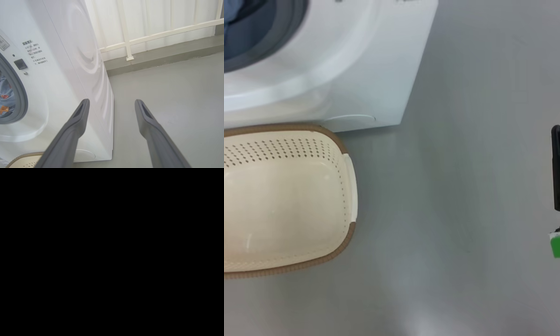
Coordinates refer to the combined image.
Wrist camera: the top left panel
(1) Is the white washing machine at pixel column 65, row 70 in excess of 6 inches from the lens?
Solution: yep
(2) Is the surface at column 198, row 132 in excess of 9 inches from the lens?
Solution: yep
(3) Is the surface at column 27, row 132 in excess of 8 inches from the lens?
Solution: yep
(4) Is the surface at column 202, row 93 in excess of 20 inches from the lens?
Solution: yep
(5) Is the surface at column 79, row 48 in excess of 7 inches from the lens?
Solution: yep
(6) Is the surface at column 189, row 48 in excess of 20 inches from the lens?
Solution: yep
